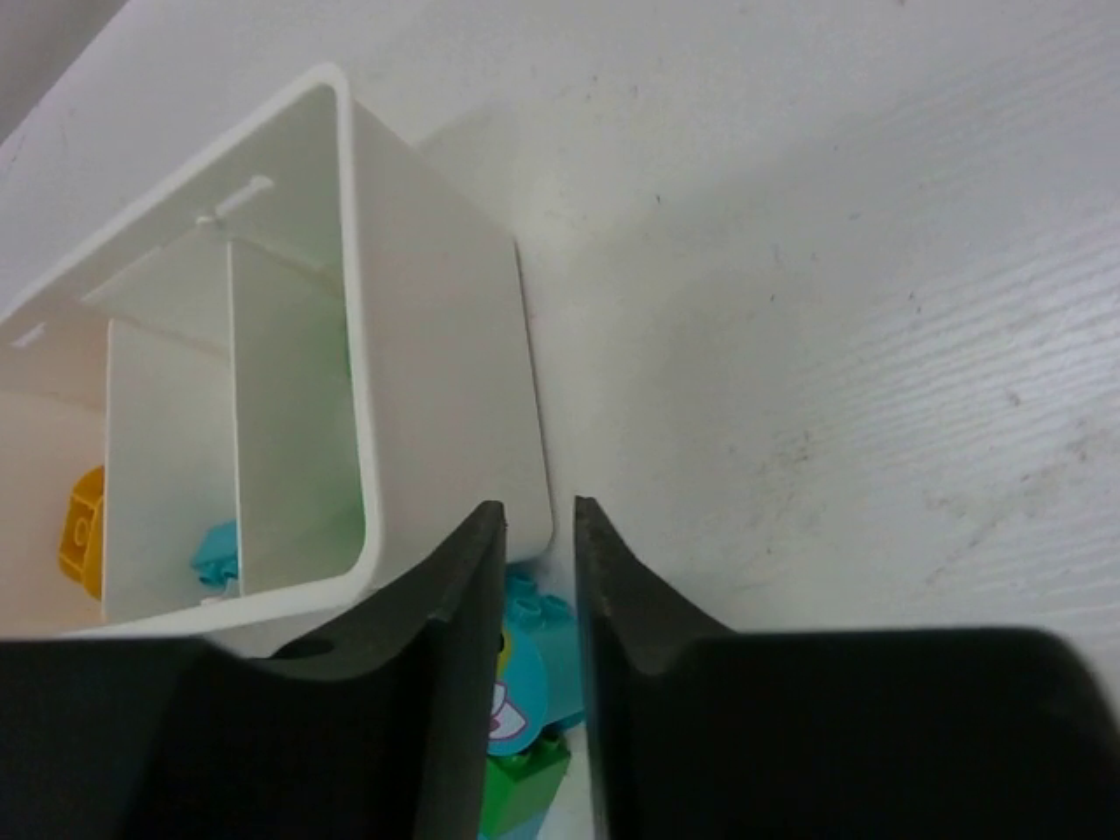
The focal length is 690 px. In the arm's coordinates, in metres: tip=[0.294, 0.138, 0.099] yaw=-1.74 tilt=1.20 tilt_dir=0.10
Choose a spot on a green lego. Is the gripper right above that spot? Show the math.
Green lego: at (522, 783)
Spot straight below the gripper: (685, 536)
Offset right in the picture ~ -0.044 m
Offset up in the picture ~ -0.069 m
Picture right, in the arm's axes = (cos(yaw), sin(yaw)) = (cos(-1.74), sin(-1.74)) = (-0.168, -0.986)
Picture up, in the arm's axes = (-sin(yaw), cos(yaw)) = (0.986, -0.168)
Move = offset right * picture right + offset up * picture up = -0.044 * (-0.168, -0.986) + (-0.069) * (0.986, -0.168) = (-0.061, 0.055) m
New position = tip + move = (0.294, 0.138) + (-0.061, 0.055) = (0.233, 0.193) m
Distance to move = sqrt((-0.061)**2 + 0.055**2) = 0.082 m
Lined up (within 0.02 m)? 0.082 >= 0.02, so no
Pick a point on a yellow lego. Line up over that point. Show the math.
Yellow lego: at (79, 552)
Spot straight below the gripper: (685, 536)
Offset right in the picture ~ -0.293 m
Offset up in the picture ~ 0.005 m (as if seen from straight overhead; perspective puts the point's pixel below the landing spot)
Picture right, in the arm's axes = (cos(yaw), sin(yaw)) = (cos(-1.74), sin(-1.74)) = (-0.168, -0.986)
Picture up, in the arm's axes = (-sin(yaw), cos(yaw)) = (0.986, -0.168)
Move = offset right * picture right + offset up * picture up = -0.293 * (-0.168, -0.986) + 0.005 * (0.986, -0.168) = (0.054, 0.288) m
New position = tip + move = (0.294, 0.138) + (0.054, 0.288) = (0.348, 0.426) m
Distance to move = sqrt(0.054**2 + 0.288**2) = 0.293 m
Lined up before the move (within 0.02 m)? 0.293 >= 0.02, so no
